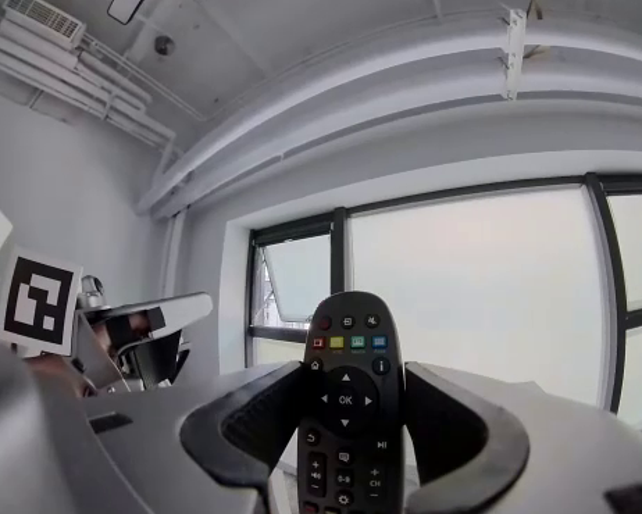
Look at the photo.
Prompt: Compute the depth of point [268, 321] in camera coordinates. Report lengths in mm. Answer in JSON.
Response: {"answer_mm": 1909}

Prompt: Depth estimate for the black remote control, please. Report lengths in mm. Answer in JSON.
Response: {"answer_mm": 87}

